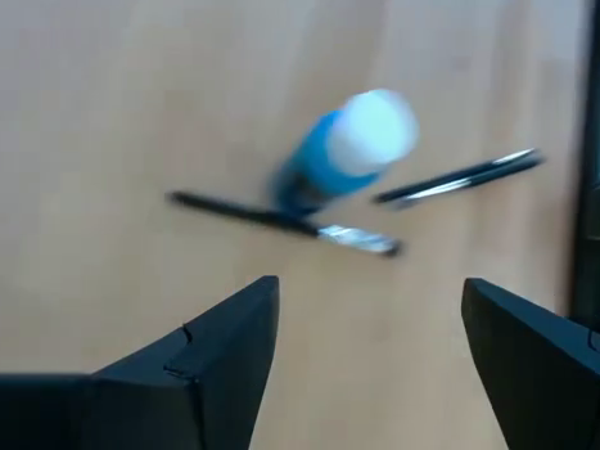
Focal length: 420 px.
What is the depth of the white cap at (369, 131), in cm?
15.1
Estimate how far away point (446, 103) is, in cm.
29.3
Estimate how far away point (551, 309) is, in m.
0.30
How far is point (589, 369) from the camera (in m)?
0.06
